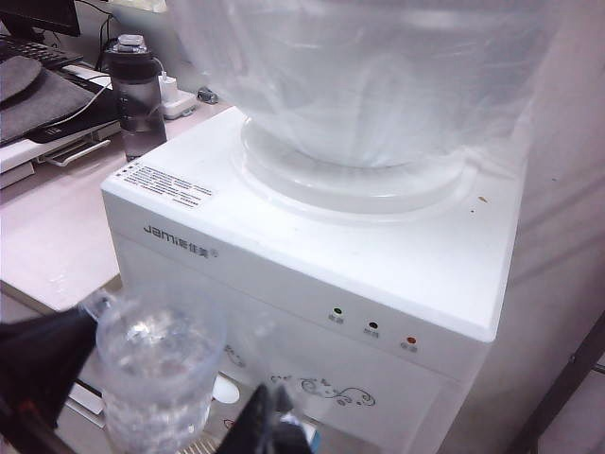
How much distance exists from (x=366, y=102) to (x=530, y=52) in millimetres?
93

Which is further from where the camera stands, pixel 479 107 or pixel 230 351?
pixel 230 351

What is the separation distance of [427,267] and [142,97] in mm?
555

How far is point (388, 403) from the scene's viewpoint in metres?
0.303

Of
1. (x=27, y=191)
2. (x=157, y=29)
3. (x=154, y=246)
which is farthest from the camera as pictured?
(x=157, y=29)

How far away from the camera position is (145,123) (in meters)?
0.690

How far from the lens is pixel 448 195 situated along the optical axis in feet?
1.115

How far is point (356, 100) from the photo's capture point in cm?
24.3

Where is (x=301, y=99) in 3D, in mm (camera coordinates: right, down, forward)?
(-4, -73, 248)

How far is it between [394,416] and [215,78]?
266 mm

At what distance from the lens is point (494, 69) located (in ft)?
0.781

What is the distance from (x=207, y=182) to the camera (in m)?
0.337

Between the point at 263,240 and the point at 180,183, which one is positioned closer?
the point at 263,240

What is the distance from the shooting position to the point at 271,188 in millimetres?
332

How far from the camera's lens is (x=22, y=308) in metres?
0.546

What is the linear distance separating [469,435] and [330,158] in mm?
646

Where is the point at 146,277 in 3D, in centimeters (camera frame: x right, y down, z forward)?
(-13.5, 4.3, 36.0)
